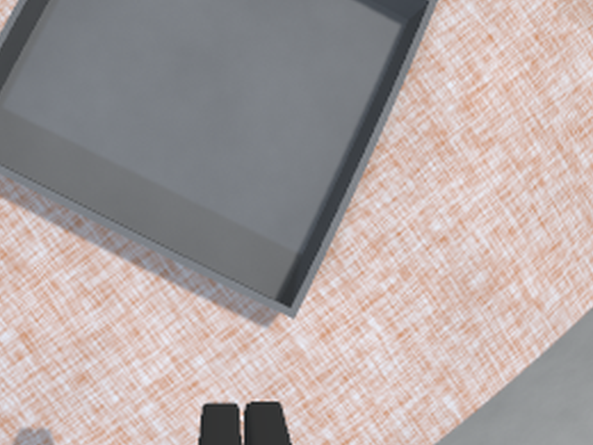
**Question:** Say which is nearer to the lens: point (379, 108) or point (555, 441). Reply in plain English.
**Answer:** From the camera's viewpoint, the closer of point (379, 108) and point (555, 441) is point (379, 108).

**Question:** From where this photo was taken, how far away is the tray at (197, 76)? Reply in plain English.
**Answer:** The tray at (197, 76) lies at roughly 15.0 inches from the camera.

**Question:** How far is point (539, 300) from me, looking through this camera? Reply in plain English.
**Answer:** Seen from the camera, point (539, 300) lies at a depth of 16.6 inches.

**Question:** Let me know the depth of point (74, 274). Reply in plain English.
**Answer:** Looking through the camera, point (74, 274) is about 14.6 inches away.

